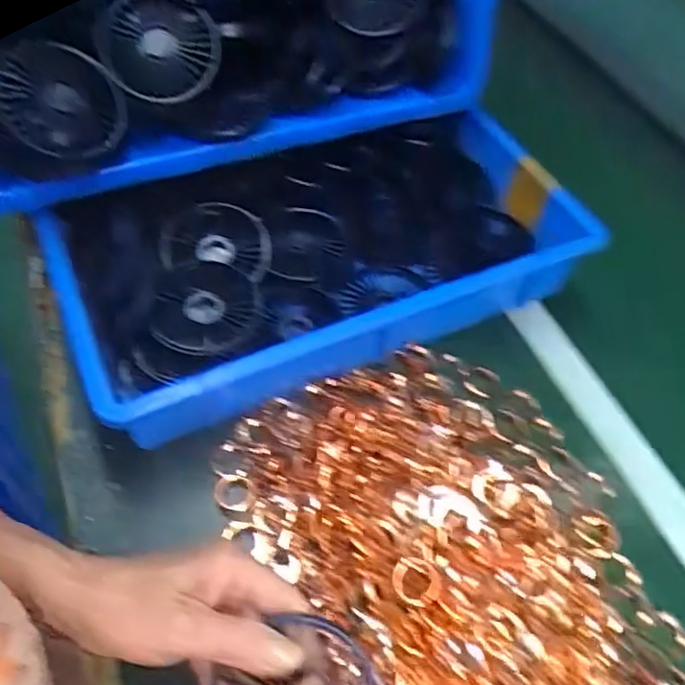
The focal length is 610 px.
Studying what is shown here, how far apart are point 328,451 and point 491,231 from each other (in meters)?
0.29

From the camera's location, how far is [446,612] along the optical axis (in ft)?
1.21

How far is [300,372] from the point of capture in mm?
478

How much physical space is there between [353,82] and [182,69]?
183 millimetres

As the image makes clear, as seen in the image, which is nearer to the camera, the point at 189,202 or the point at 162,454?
the point at 162,454

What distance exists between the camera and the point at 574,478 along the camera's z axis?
0.47 meters

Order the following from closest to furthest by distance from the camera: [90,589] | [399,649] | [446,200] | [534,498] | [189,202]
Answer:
[90,589] < [399,649] < [534,498] < [189,202] < [446,200]

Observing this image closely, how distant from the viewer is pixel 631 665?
38.1 centimetres

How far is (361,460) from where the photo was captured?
1.446 feet

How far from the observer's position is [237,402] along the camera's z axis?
463 mm

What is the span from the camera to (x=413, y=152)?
1.992 feet

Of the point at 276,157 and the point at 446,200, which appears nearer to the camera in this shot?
the point at 276,157

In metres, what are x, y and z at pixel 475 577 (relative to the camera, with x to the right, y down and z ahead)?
(0.084, 0.148, 0.386)

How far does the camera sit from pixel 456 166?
2.036 feet

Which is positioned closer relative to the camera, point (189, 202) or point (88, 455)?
point (88, 455)

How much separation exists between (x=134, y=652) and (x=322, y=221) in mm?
387

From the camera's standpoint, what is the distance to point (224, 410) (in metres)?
0.46

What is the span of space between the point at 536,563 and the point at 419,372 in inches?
7.09

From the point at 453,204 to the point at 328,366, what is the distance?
9.46 inches

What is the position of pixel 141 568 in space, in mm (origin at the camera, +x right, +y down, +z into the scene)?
(-107, 120, 326)

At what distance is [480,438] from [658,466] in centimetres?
14.7

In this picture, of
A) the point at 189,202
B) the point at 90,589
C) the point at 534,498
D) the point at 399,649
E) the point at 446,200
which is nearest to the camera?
the point at 90,589

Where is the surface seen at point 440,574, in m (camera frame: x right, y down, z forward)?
(0.062, 0.145, 0.384)
